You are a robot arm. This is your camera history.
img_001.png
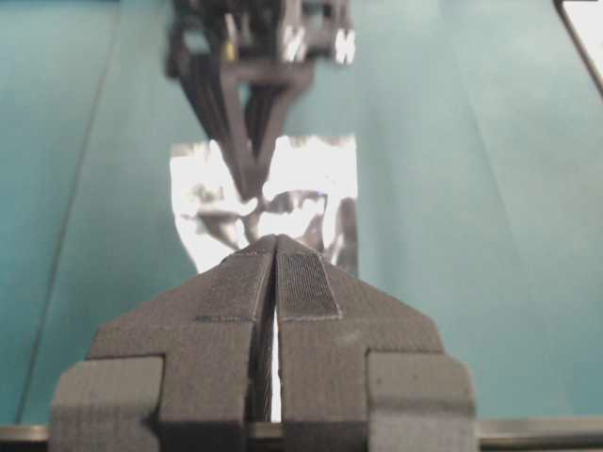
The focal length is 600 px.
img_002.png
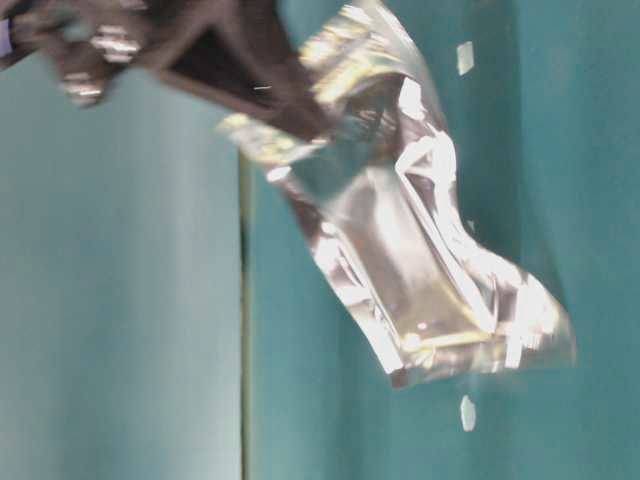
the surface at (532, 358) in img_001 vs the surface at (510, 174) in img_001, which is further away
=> Between the surface at (532, 358) in img_001 and the surface at (510, 174) in img_001, the one lying at greater depth is the surface at (510, 174) in img_001.
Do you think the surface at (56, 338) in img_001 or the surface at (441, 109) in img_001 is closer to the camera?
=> The nearer to the camera, of the surface at (56, 338) in img_001 and the surface at (441, 109) in img_001, is the surface at (56, 338) in img_001.
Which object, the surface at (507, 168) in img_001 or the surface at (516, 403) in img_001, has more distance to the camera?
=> Measured from the camera, the farther of the surface at (507, 168) in img_001 and the surface at (516, 403) in img_001 is the surface at (507, 168) in img_001.
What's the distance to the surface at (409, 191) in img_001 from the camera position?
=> The distance from the camera to the surface at (409, 191) in img_001 is 43.1 centimeters.
